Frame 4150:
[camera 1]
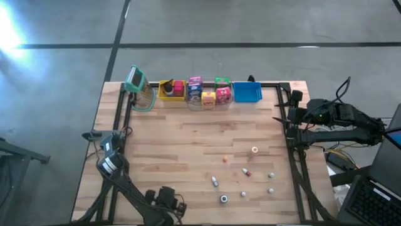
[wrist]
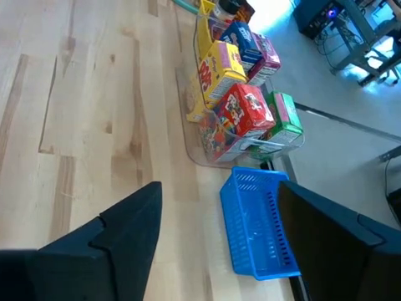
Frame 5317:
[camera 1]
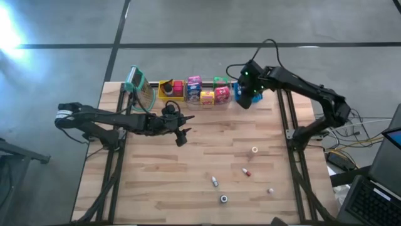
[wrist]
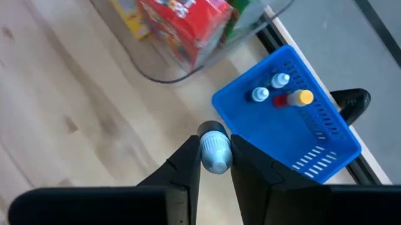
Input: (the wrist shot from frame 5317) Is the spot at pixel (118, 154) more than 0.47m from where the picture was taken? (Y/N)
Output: N.
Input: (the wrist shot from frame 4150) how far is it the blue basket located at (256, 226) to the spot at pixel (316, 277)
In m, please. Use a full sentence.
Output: The real-world distance between the blue basket located at (256, 226) and the spot at pixel (316, 277) is approximately 0.371m.
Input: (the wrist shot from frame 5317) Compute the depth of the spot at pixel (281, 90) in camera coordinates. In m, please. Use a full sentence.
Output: The spot at pixel (281, 90) lies at roughly 0.278m from the camera.
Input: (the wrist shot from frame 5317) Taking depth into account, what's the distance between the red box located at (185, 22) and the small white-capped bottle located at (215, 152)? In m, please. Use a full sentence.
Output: The red box located at (185, 22) and the small white-capped bottle located at (215, 152) are 0.109m apart.
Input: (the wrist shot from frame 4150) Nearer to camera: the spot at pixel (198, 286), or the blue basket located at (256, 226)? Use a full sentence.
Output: Weighing the spot at pixel (198, 286) against the blue basket located at (256, 226) for camera distance, the nearer is the spot at pixel (198, 286).
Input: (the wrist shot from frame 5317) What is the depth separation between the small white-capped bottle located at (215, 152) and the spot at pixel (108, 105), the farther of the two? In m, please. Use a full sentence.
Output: The extra depth of the spot at pixel (108, 105) over the small white-capped bottle located at (215, 152) is 0.180m.
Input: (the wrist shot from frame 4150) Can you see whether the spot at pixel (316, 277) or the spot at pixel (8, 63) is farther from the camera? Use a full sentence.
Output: Looking at the spot at pixel (316, 277) and the spot at pixel (8, 63), the one further back is the spot at pixel (8, 63).
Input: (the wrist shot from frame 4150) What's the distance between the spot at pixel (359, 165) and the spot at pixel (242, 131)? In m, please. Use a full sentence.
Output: From the spot at pixel (359, 165) to the spot at pixel (242, 131) it is 2.507m.
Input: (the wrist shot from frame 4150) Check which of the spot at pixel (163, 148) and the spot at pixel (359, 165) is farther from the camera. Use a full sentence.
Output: Depth comparison of the spot at pixel (163, 148) and the spot at pixel (359, 165): the farther is the spot at pixel (359, 165).
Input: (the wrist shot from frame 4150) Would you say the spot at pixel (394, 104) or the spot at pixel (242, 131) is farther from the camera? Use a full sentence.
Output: For the spot at pixel (394, 104) versus the spot at pixel (242, 131), the deeper object is the spot at pixel (394, 104).
